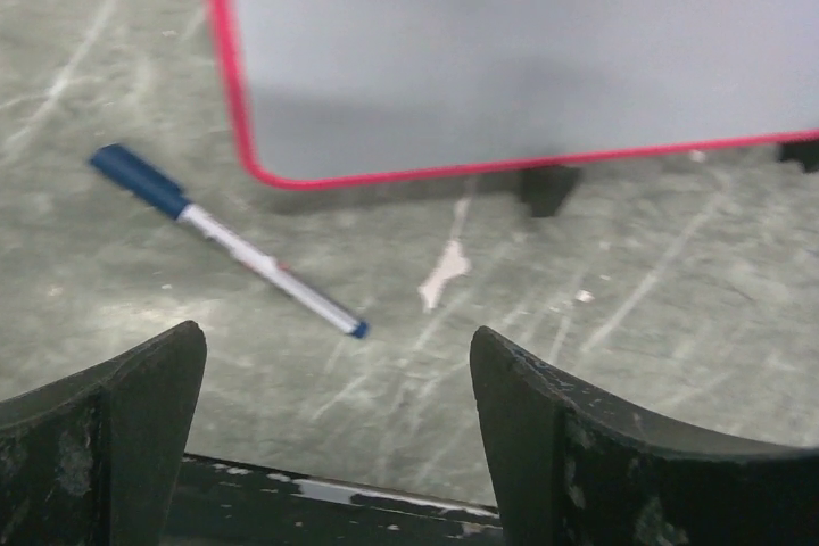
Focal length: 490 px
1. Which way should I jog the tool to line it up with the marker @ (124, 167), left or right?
Confirmed: left.
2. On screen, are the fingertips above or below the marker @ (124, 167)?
The fingertips appear below the marker @ (124, 167) in the photo.
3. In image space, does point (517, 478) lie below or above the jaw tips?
Point (517, 478) appears below the jaw tips in the 2D image.
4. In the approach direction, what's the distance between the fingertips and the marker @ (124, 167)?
Approximately 8.2 centimetres.
